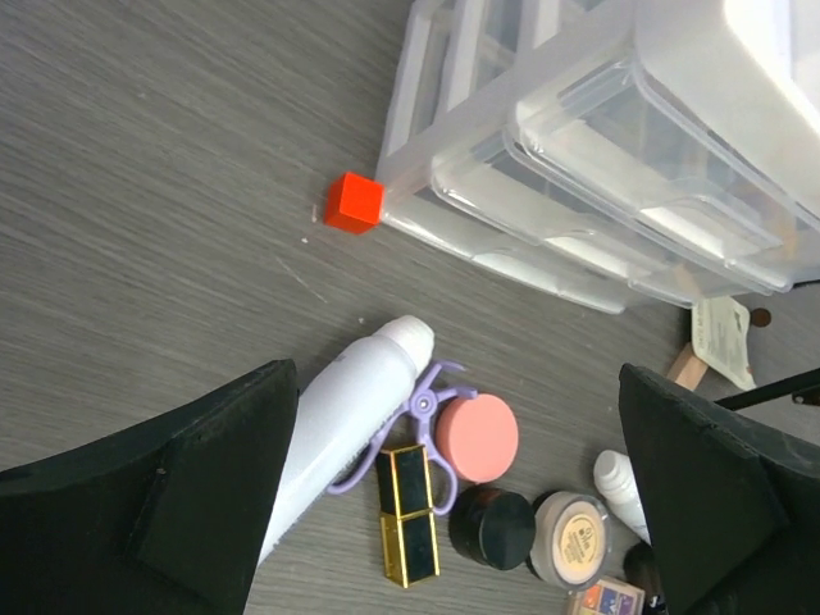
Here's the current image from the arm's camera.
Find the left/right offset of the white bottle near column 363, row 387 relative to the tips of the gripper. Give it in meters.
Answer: 0.05 meters to the left
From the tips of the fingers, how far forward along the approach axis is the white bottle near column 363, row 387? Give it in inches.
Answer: 3 inches
